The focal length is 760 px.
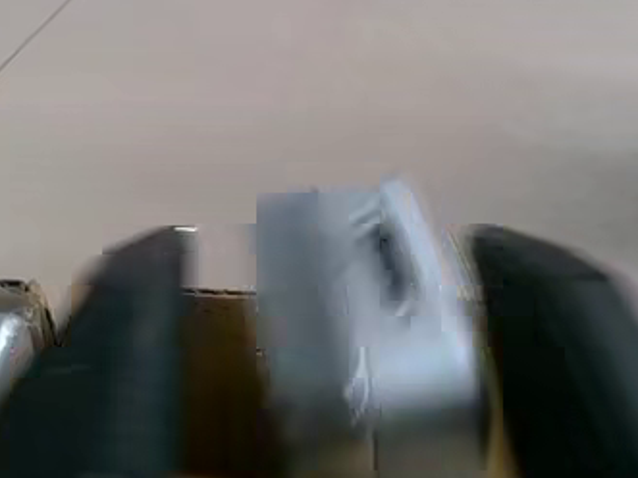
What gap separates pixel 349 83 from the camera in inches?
11.68

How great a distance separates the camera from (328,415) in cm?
8.4

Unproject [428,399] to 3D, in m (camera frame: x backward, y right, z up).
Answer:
(-0.083, 0.012, -0.017)

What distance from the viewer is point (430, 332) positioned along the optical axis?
0.09m

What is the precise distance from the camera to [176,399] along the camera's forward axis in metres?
0.08

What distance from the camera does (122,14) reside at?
348 millimetres

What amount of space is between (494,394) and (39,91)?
24.0 centimetres

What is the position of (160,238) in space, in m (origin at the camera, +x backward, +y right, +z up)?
(-0.105, -0.022, 0.000)

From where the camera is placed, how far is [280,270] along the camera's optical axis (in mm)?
100

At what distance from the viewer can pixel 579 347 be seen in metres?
0.08

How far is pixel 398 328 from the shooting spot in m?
0.09

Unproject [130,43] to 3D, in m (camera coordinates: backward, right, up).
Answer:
(-0.323, -0.083, 0.086)

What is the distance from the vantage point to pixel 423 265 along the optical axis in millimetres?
95
